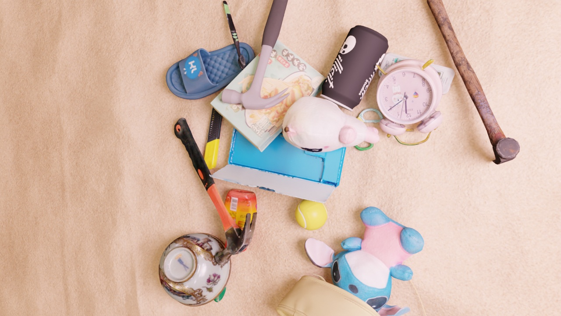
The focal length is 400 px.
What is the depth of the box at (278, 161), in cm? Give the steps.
Edges: (228, 154), (340, 178)
Real size across the view ≈ 23.0 cm
Apparent size = sqrt((340 - 228)^2 + (178 - 154)^2) = 115 px
Distance = focal length * real size / apparent size = 400 * 23.0 / 115 = 80.0 cm
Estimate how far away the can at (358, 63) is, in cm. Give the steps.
Edges: (373, 29), (336, 103)
Real size across the view ≈ 15.8 cm
Apparent size = sqrt((373 - 336)^2 + (103 - 29)^2) = 83 px
Distance = focal length * real size / apparent size = 400 * 15.8 / 83 = 76.1 cm
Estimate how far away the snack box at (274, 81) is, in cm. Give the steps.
Edges: (300, 57), (234, 128)
Real size across the view ≈ 19.6 cm
Apparent size = sqrt((300 - 234)^2 + (128 - 57)^2) = 97 px
Distance = focal length * real size / apparent size = 400 * 19.6 / 97 = 80.8 cm
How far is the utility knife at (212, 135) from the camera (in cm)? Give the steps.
Edges: (215, 110), (209, 169)
Real size across the view ≈ 13.3 cm
Apparent size = sqrt((215 - 209)^2 + (169 - 110)^2) = 59 px
Distance = focal length * real size / apparent size = 400 * 13.3 / 59 = 90.2 cm
